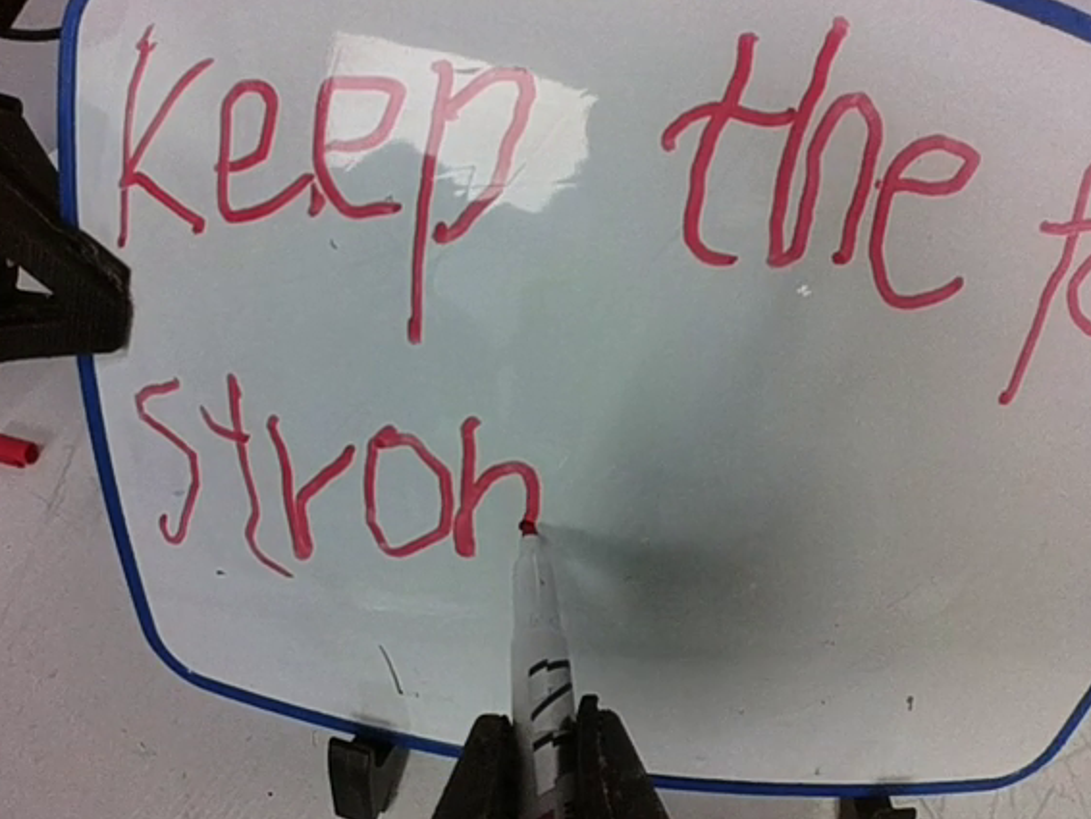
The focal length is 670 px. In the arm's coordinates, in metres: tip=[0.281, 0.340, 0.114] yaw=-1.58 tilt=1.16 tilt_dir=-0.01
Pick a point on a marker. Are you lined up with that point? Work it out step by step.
Marker: at (532, 619)
Where the gripper would land if it went straight down: (556, 745)
Gap right in the image: about -0.004 m
Gap up in the image: about 0.025 m
Image right, in the arm's axes = (cos(yaw), sin(yaw)) = (cos(-1.58), sin(-1.58)) = (-0.009, -1.000)
Image up, in the arm's axes = (-sin(yaw), cos(yaw)) = (1.000, -0.009)
Move = gap right * image right + gap up * image up = -0.004 * (-0.009, -1.000) + 0.025 * (1.000, -0.009) = (0.025, 0.004) m
New position = tip + move = (0.281, 0.340) + (0.025, 0.004) = (0.306, 0.344) m
Distance to move = sqrt(0.025^2 + 0.004^2) = 0.025 m
Lined up (within 0.02 m)? 0.025 >= 0.02, so no
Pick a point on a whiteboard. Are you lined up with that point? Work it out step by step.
Whiteboard: at (750, 523)
Where the gripper would land if it went straight down: (556, 745)
Gap right in the image: about 0.042 m
Gap up in the image: about 0.047 m
Image right, in the arm's axes = (cos(yaw), sin(yaw)) = (cos(-1.58), sin(-1.58)) = (-0.009, -1.000)
Image up, in the arm's axes = (-sin(yaw), cos(yaw)) = (1.000, -0.009)
Move = gap right * image right + gap up * image up = 0.042 * (-0.009, -1.000) + 0.047 * (1.000, -0.009) = (0.047, -0.042) m
New position = tip + move = (0.281, 0.340) + (0.047, -0.042) = (0.328, 0.298) m
Distance to move = sqrt(0.047^2 + (-0.042)^2) = 0.063 m
Lined up (within 0.02 m)? 0.063 >= 0.02, so no
